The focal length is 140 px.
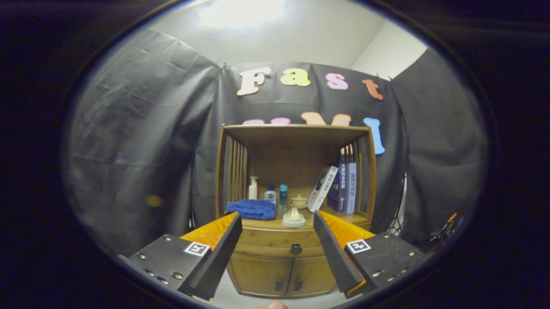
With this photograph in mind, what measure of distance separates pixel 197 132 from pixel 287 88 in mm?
764

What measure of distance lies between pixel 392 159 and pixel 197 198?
1.388m

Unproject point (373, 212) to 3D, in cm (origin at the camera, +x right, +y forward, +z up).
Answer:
(33.6, 37.9, -21.0)

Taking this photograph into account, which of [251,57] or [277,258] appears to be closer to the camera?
[277,258]

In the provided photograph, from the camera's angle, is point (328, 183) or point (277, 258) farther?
point (328, 183)

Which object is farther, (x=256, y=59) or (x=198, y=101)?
(x=256, y=59)

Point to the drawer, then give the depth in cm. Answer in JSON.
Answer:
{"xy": [279, 240], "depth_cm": 37.7}

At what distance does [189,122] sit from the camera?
2.411ft

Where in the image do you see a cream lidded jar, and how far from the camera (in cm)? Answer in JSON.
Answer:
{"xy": [299, 201], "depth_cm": 64.8}

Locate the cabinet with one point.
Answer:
[283, 268]

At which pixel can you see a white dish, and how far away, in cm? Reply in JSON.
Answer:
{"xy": [294, 218], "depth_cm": 42.0}

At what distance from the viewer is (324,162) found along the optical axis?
786 millimetres

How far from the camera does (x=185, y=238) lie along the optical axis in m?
0.071

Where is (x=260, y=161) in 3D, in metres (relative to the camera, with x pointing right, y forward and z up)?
(-0.101, 0.810, -0.008)

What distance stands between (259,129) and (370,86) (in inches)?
48.73

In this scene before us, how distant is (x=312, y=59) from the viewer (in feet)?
3.643

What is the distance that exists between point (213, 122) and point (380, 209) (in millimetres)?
1378

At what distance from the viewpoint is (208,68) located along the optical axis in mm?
838

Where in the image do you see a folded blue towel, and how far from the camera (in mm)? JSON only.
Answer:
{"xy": [252, 209], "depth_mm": 473}

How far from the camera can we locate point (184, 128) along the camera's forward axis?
2.307 feet

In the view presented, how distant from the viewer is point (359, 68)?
1095mm

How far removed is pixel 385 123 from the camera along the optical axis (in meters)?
0.852
